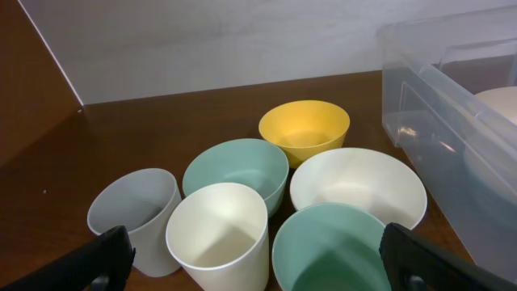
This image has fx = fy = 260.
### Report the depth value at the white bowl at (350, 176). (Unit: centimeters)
29.6

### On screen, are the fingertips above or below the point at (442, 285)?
above

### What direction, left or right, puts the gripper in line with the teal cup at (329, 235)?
right

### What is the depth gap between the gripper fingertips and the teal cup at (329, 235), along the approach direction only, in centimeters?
8.0

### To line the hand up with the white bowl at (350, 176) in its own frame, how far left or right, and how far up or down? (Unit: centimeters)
10.4 right; 8.9 down

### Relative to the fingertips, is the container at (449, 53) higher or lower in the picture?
higher

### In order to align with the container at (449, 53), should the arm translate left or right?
right

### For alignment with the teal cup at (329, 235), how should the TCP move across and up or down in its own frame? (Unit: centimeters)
5.4 right; 7.8 down

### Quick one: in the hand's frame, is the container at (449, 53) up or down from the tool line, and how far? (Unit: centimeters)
3.0 up

